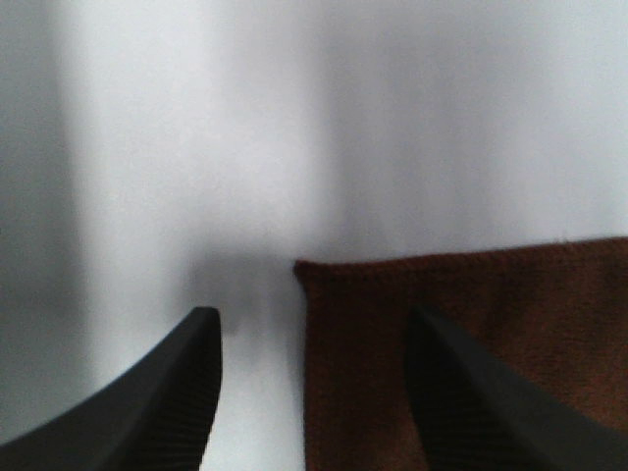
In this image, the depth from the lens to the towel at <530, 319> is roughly 0.133 m.
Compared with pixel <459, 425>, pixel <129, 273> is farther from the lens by 0.051 m.
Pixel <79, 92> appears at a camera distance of 0.132 m.
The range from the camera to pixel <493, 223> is 0.133 m.
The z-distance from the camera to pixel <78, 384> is 0.140 m.
